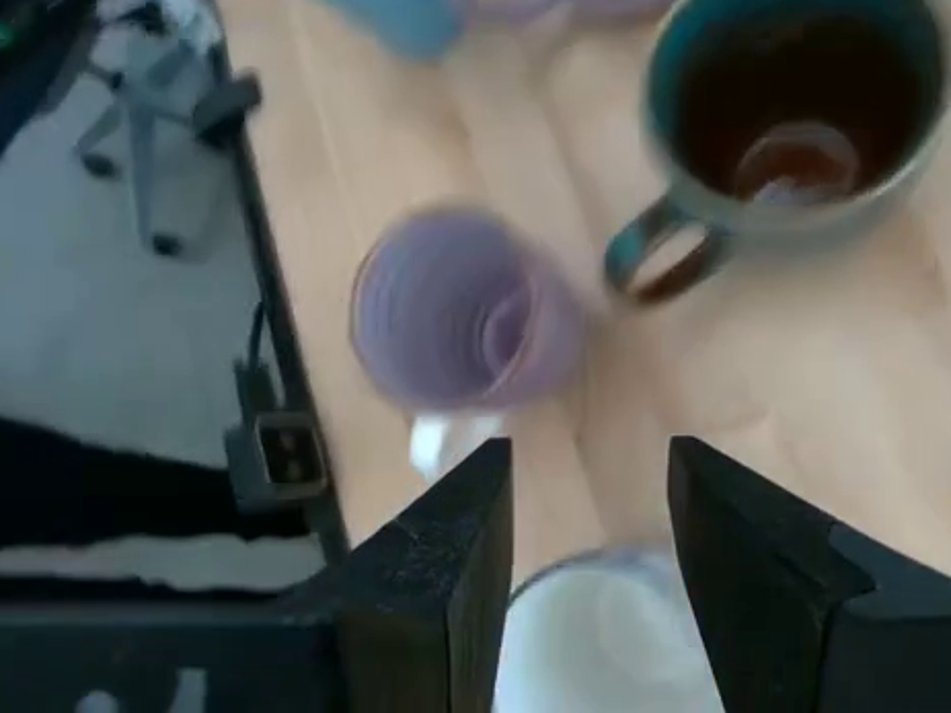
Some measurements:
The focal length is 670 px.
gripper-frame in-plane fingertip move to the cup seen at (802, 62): Right 0.097 m, then up 0.069 m
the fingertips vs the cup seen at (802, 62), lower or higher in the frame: Lower
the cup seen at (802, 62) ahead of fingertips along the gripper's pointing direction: 0.195 m
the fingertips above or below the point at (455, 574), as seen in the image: Above
